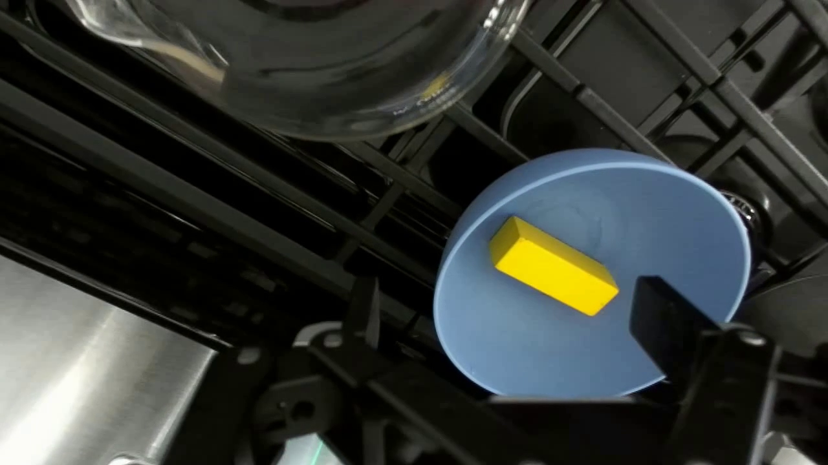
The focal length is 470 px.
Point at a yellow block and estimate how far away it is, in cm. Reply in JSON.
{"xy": [553, 267], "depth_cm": 29.5}
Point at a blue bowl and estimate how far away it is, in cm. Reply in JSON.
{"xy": [673, 213], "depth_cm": 26.3}
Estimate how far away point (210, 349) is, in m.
0.26
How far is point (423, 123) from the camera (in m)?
0.28
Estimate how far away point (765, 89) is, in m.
0.27
